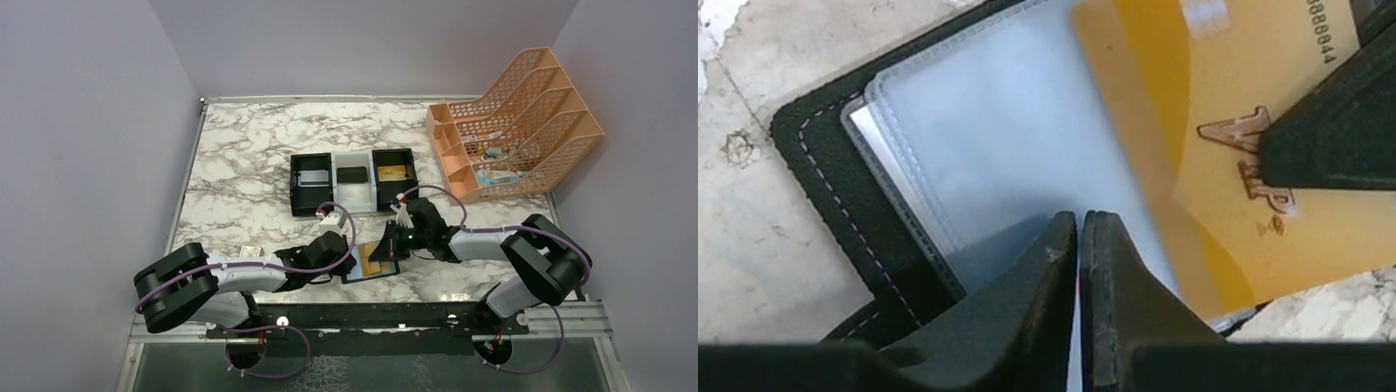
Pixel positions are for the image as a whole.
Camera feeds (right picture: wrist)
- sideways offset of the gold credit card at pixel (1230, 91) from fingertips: right by 32 millimeters
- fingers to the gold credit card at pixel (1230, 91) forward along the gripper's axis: 22 millimeters
